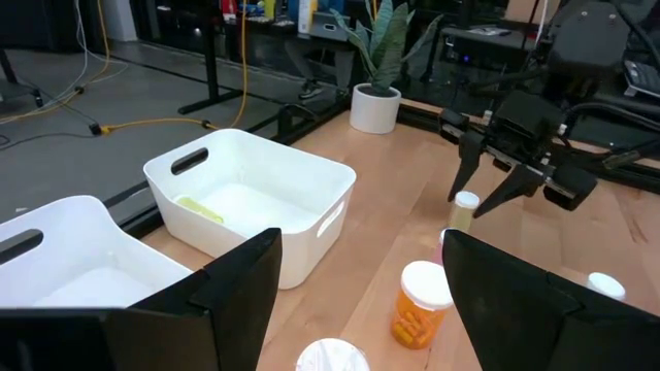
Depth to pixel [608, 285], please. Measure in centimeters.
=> Close to 28.3 centimeters.
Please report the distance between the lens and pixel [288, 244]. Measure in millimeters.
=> Approximately 283 millimeters.
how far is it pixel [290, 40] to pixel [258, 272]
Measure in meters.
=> I'd say 2.188 meters.
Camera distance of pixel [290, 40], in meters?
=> 2.046 meters or so.
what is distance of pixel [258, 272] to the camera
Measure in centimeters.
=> 8.3 centimeters.
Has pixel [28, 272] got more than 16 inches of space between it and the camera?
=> nope
